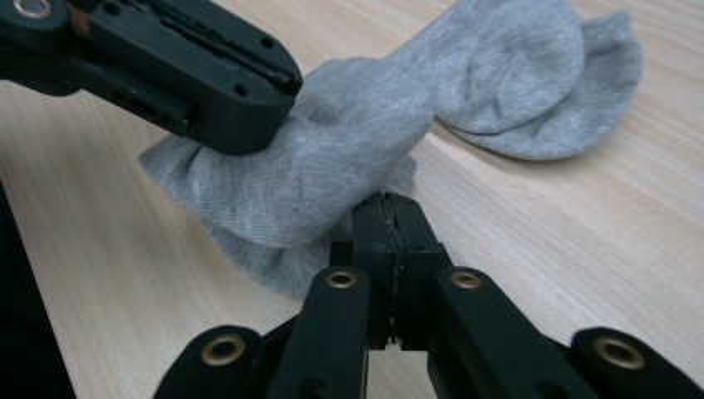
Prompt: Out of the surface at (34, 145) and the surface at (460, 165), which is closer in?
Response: the surface at (460, 165)

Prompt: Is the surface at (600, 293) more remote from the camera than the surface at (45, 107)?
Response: nope

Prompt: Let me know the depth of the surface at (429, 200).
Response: 13.3 cm

